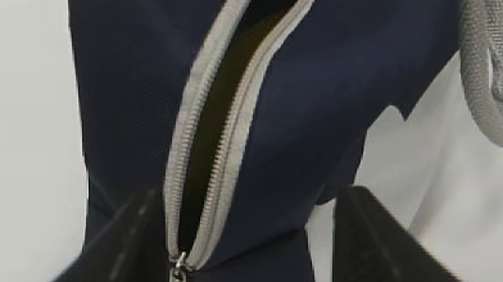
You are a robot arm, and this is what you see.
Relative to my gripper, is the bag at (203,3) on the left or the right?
left
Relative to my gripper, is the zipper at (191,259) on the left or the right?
left
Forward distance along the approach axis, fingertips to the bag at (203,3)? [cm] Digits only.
10.9
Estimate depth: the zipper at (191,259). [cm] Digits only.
23.3
